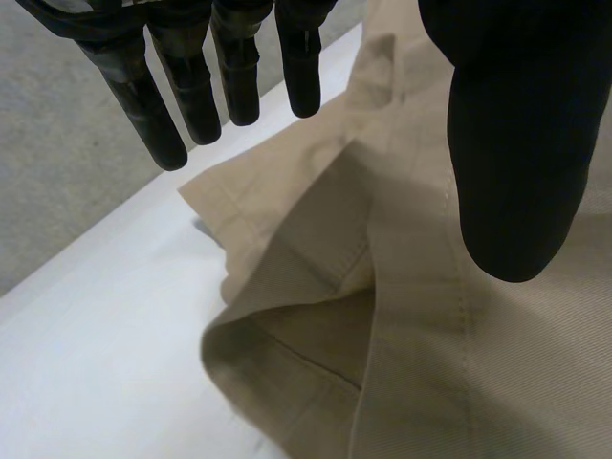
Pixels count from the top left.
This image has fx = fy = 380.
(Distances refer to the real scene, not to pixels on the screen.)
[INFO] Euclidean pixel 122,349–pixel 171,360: 63 millimetres
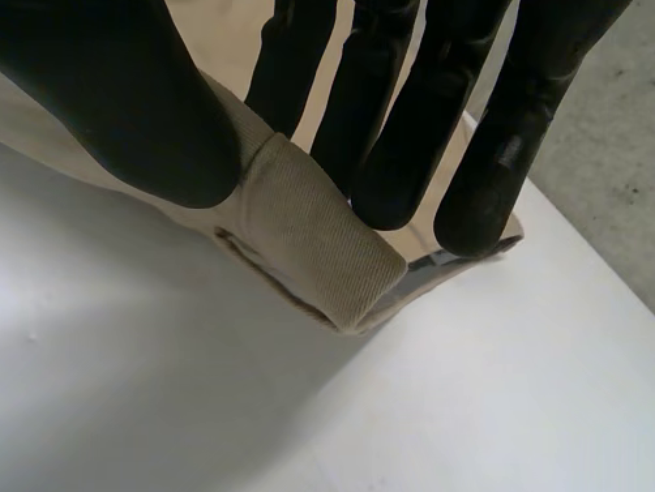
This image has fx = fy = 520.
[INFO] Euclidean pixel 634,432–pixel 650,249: 294 millimetres
